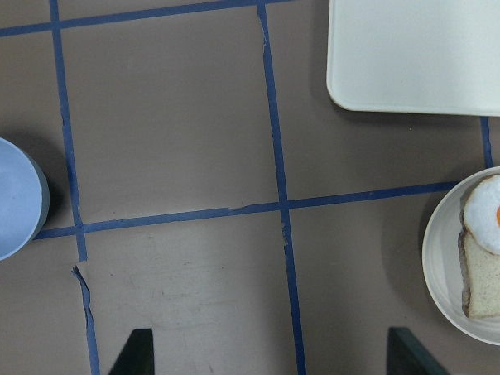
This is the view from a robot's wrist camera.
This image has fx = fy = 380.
Gust hitting the plate at column 442, row 269 on its centre-facing side: would it move right or left in the photo?

Right.

With pixel x increasing to the right, is the image centre's x minus the plate at column 442, row 269's x-coordinate positive or negative?

Negative.

